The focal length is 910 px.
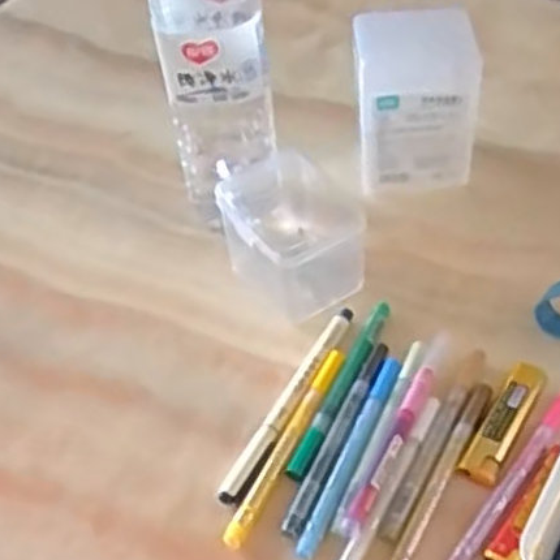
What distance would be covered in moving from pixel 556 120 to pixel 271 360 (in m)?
0.301

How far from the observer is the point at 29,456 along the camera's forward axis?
1.640 ft

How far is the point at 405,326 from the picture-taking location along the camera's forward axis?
0.541m

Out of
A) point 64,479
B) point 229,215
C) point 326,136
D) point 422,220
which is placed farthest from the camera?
point 326,136

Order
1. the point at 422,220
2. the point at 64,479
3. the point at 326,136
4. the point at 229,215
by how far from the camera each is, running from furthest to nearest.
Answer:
the point at 326,136 > the point at 422,220 > the point at 229,215 > the point at 64,479

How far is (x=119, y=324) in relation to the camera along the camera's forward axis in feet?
1.863

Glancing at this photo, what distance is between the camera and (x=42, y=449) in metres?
0.502

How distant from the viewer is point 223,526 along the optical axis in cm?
46.4

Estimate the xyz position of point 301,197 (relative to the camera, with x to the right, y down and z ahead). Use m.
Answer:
(0.015, -0.054, 0.606)

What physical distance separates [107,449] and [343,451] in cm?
13.1

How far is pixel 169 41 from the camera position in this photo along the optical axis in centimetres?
52.1

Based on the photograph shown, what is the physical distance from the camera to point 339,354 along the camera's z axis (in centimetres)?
52.5

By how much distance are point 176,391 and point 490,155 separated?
285 mm

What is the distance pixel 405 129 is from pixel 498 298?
0.413 feet

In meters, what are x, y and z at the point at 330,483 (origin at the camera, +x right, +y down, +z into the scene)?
(0.026, 0.106, 0.465)

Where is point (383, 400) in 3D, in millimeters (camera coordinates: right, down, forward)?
(58, 67, 499)

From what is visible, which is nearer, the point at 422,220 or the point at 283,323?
the point at 283,323

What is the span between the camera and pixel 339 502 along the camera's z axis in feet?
1.496

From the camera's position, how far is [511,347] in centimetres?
52.8

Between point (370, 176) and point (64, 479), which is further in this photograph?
point (370, 176)

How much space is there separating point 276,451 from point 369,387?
65mm

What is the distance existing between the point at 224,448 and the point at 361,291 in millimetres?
139

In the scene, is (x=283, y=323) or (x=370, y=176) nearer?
(x=283, y=323)
